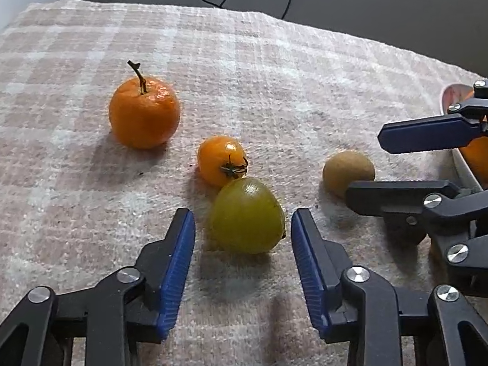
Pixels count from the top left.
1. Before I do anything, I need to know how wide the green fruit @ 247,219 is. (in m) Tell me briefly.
The real-world width of the green fruit @ 247,219 is close to 0.030 m.
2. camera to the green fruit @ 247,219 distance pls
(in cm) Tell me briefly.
The camera is separated from the green fruit @ 247,219 by 11.6 cm.
